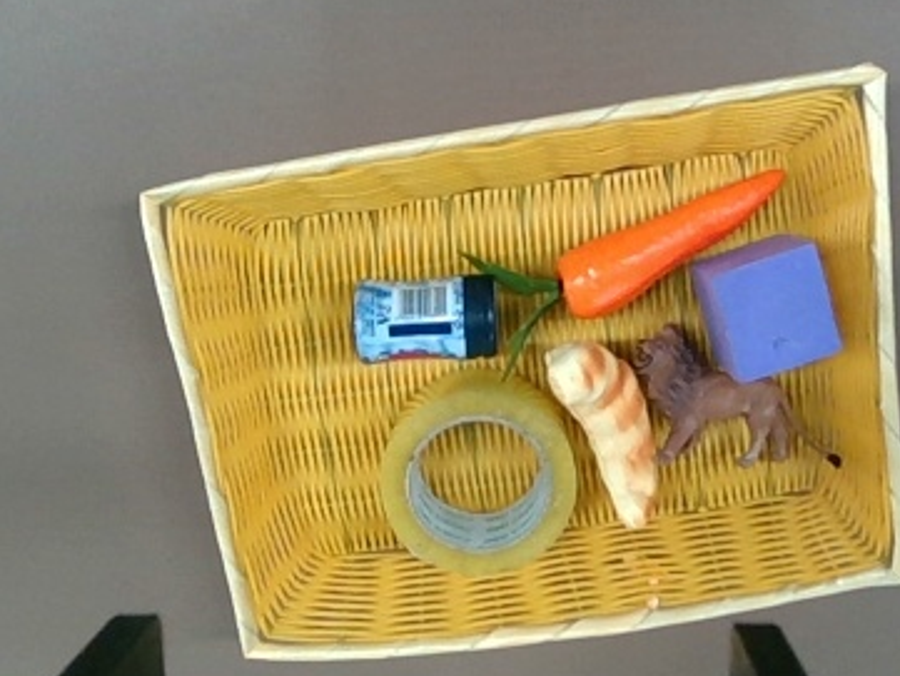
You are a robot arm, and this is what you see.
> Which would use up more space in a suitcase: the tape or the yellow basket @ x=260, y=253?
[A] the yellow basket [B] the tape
[A] the yellow basket
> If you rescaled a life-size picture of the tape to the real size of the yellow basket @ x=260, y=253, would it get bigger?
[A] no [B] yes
[B] yes
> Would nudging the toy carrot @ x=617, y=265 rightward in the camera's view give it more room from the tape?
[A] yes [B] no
[A] yes
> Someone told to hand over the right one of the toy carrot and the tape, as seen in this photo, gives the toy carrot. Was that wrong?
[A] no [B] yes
[A] no
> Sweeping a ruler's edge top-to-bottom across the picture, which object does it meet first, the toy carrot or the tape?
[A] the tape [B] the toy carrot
[B] the toy carrot
